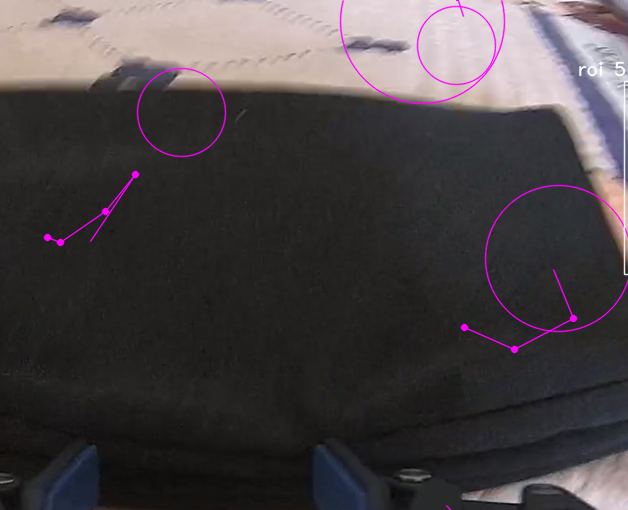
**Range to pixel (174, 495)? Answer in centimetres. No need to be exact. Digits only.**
15

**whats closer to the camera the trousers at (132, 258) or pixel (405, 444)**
pixel (405, 444)

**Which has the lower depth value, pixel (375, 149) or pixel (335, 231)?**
pixel (335, 231)

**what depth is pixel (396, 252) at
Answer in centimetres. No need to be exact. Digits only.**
21

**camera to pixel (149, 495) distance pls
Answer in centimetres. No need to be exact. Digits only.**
15

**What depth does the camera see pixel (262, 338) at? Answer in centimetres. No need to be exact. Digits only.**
17

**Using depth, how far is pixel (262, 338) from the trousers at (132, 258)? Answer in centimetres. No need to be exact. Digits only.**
7

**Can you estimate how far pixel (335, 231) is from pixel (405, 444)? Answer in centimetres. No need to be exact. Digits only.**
8

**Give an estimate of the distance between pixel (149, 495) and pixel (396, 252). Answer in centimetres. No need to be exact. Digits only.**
11

